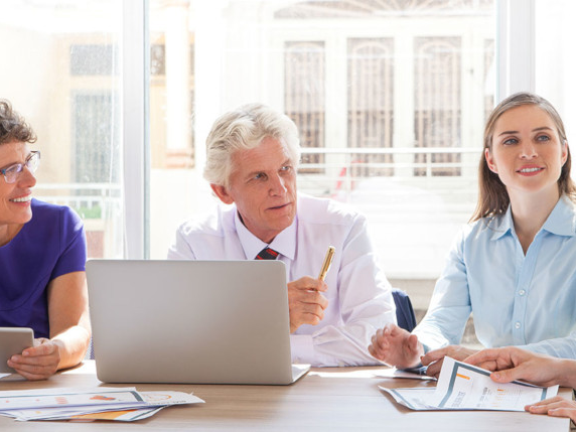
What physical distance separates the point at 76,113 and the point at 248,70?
752 millimetres

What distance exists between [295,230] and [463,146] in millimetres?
1180

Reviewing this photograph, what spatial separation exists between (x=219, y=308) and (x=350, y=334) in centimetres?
55

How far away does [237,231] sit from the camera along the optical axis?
249cm

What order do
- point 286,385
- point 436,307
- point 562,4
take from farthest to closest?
point 562,4 > point 436,307 > point 286,385

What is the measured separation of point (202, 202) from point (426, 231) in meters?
0.98

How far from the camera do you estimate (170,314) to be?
169 centimetres

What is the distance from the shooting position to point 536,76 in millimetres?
3182

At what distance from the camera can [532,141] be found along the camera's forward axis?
234cm

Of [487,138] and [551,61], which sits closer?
[487,138]

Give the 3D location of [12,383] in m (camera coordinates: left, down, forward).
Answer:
(0.61, 0.37, 1.83)

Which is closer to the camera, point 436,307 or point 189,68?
point 436,307

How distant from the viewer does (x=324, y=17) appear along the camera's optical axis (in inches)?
133

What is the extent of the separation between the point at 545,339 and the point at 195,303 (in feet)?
3.56

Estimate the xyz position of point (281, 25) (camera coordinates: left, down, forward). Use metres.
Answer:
(0.03, -0.80, 3.42)

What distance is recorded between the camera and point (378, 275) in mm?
2354

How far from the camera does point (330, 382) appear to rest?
179cm

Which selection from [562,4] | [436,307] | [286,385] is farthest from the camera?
[562,4]

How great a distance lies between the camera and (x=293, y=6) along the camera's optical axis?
11.2ft

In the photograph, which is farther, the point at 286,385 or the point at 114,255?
the point at 114,255

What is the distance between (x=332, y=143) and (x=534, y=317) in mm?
1411

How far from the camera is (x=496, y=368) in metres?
1.69

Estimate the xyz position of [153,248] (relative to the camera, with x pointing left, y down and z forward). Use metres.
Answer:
(0.58, 0.14, 3.57)
